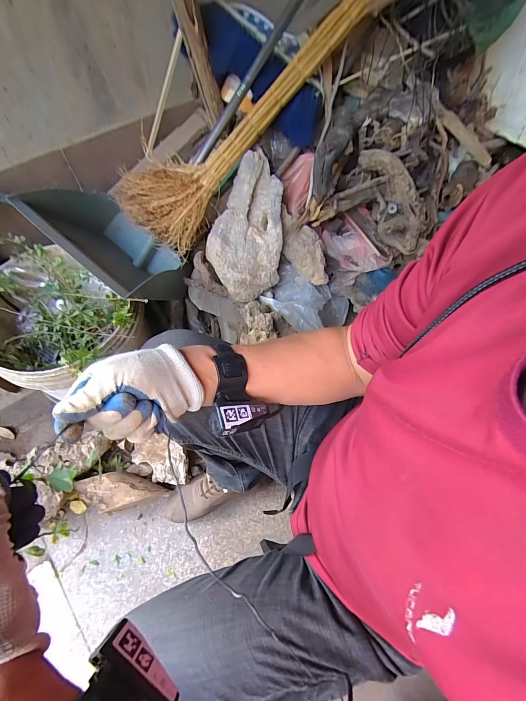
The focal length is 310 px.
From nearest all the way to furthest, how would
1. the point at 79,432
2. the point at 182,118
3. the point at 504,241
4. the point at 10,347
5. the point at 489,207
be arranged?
the point at 504,241
the point at 489,207
the point at 79,432
the point at 10,347
the point at 182,118

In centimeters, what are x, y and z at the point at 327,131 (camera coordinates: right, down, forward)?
(12.4, -41.1, 67.8)

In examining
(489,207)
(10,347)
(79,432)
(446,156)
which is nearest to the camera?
(489,207)

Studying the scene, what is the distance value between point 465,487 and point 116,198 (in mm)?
740

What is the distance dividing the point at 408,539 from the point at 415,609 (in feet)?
0.148

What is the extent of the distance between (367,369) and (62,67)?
0.790 meters

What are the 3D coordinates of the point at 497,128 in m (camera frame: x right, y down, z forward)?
(0.527, -0.483, 0.792)

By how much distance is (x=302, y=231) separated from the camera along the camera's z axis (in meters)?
0.654

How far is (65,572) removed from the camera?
25.18 inches

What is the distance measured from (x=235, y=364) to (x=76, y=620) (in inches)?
28.55

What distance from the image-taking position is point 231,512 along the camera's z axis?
71.7cm

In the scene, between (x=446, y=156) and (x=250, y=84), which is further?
(x=446, y=156)

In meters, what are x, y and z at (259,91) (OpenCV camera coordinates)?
(-0.008, -0.494, 0.695)

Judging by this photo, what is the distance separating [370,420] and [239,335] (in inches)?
16.83

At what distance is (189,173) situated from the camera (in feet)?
2.148

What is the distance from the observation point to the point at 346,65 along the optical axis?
2.364 feet

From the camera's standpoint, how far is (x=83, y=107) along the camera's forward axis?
0.713m

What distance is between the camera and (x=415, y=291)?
276 mm

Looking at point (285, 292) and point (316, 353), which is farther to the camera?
point (285, 292)

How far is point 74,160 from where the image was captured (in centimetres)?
74.1

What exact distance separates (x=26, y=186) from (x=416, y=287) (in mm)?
822

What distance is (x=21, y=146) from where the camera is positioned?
671mm

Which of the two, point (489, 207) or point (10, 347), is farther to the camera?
point (10, 347)
